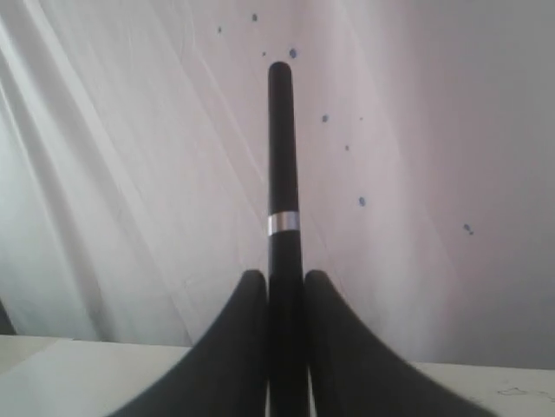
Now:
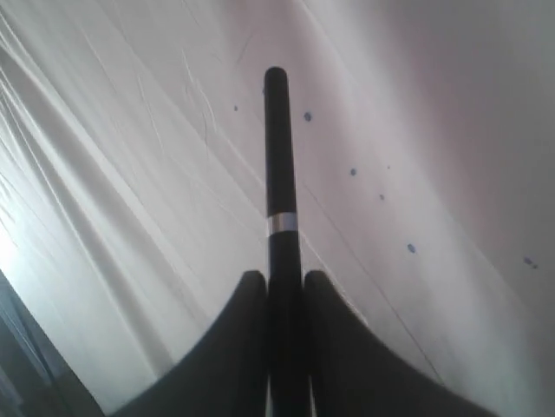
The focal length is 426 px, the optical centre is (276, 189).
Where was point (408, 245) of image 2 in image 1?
[360, 198]
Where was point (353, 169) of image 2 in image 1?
[325, 116]
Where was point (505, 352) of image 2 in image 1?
[421, 307]
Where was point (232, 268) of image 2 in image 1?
[180, 196]
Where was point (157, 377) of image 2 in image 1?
[75, 297]
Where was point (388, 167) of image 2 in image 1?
[360, 119]
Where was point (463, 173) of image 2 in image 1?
[427, 136]
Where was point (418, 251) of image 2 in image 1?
[367, 205]
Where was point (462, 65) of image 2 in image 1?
[454, 31]
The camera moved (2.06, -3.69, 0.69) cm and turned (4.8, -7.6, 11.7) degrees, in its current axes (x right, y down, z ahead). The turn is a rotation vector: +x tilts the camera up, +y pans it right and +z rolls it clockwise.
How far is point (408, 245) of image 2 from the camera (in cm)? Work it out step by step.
Same point in image 1: (360, 198)
Lens distortion: small
With the camera's turn undone = (360, 198) rotated by (-4.8, 7.6, -11.7) degrees = (425, 211)
Parallax in y = 211 − 245 = -34 px
Pixels from centre = 211 − 189 = 22 px
Depth = (focal length × move down − pixels from centre × move ahead) / parallax = (426 × (-3.69) − 22 × 0.69) / (-34) = (-1571.94 − 15.18) / (-34) = -1587.12 / (-34) = 46.7 cm
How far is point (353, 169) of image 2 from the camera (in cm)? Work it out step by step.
Same point in image 1: (325, 116)
Lens distortion: small
With the camera's turn undone = (325, 116) rotated by (-4.8, 7.6, -11.7) degrees = (370, 137)
Parallax in y = 137 − 169 = -32 px
Pixels from centre = 137 − 189 = -52 px
Depth = (focal length × move down − pixels from centre × move ahead) / parallax = (426 × (-3.69) − (-52) × 0.69) / (-32) = (-1571.94 − (-35.88)) / (-32) = -1536.06 / (-32) = 48.0 cm
